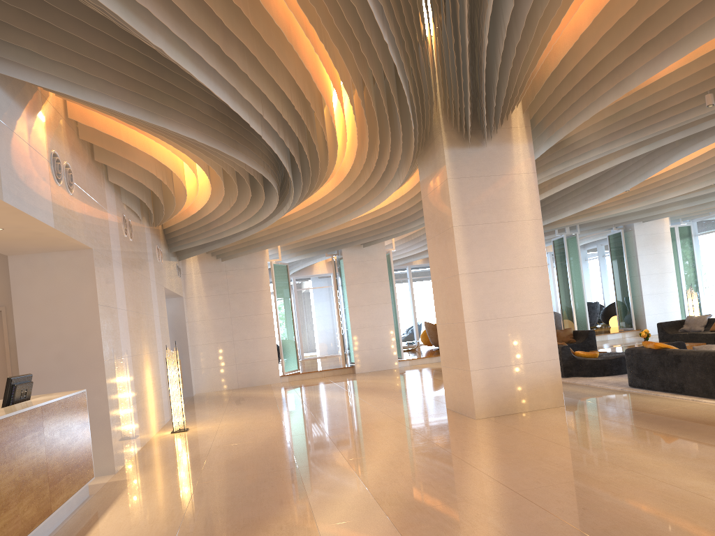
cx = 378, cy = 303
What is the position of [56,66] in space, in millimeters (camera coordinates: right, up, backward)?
(-2523, 1855, -4841)

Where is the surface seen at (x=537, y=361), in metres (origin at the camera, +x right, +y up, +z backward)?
(2.09, -0.75, -8.13)

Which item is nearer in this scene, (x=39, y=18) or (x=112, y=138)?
(x=39, y=18)

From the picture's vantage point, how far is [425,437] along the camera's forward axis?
716 centimetres

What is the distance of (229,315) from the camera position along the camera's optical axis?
17.0 meters

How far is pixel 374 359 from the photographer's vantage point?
17.4m

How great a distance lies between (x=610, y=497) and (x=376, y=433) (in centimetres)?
383

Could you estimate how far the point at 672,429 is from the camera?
612cm

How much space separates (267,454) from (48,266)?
3.30 meters

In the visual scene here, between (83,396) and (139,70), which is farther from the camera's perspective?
(83,396)

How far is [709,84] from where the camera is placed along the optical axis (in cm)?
732

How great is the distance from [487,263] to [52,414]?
17.2ft

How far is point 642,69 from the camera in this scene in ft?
20.6

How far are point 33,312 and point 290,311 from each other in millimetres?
11162

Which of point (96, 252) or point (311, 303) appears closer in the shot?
point (96, 252)

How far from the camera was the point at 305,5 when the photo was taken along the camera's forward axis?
5.03m

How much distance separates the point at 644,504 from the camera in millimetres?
4063

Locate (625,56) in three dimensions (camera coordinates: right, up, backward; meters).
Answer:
(2.41, 2.41, -6.03)

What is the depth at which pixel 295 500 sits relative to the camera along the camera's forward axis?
511 centimetres

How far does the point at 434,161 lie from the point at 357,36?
3590 mm

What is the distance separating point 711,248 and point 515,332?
583 inches

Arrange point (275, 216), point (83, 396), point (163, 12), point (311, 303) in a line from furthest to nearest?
point (311, 303)
point (275, 216)
point (83, 396)
point (163, 12)

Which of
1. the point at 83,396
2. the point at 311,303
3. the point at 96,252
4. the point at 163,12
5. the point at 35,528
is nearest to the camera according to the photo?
the point at 163,12
